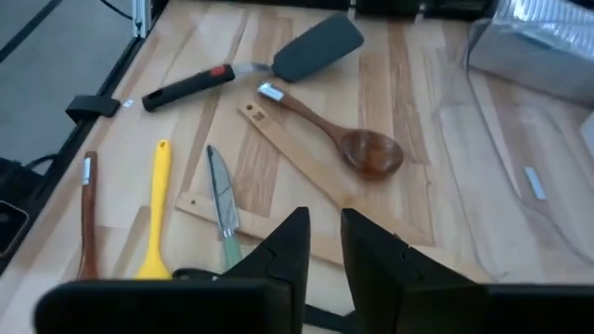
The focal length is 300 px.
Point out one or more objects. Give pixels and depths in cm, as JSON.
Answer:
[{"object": "small knife", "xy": [220, 196], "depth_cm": 31.0}, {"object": "dark wooden spoon", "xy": [357, 149], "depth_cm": 33.2}]

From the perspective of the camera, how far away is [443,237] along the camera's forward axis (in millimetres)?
297

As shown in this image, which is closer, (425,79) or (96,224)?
(96,224)

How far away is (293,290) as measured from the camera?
0.062m

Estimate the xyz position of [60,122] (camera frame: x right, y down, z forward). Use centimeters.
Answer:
(-29.6, -5.7, 37.4)

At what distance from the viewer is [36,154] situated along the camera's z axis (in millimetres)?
346

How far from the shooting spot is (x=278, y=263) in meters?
0.065

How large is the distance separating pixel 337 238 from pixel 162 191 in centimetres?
18.5

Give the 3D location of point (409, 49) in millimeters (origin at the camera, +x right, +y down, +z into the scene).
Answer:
(167, -178, 450)

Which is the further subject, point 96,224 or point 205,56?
point 205,56

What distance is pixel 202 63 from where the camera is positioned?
0.428m

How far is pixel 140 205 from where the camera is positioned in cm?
31.1

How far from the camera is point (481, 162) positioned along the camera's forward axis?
344mm

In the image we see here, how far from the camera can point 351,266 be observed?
8.9 cm

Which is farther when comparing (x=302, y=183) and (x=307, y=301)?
(x=302, y=183)

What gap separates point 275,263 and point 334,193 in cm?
25.2

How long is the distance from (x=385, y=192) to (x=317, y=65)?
18.9 cm

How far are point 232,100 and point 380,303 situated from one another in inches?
14.11
